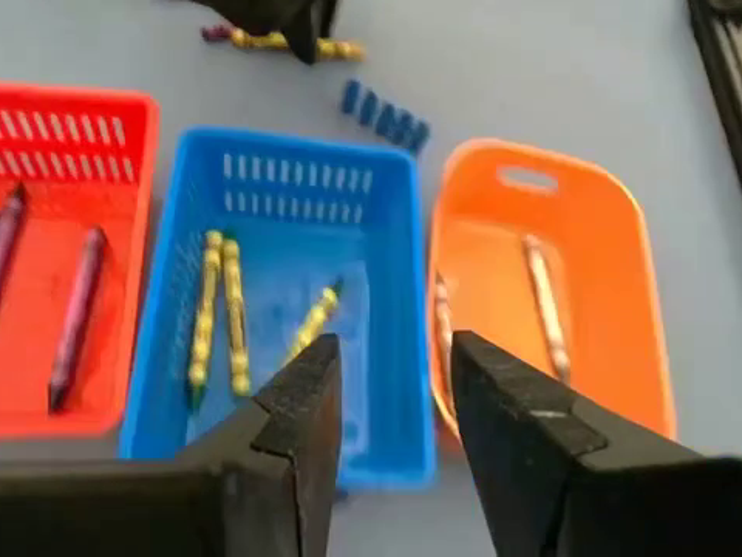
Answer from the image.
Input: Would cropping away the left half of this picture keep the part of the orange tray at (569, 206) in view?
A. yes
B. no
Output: A
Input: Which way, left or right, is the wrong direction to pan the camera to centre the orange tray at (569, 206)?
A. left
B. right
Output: A
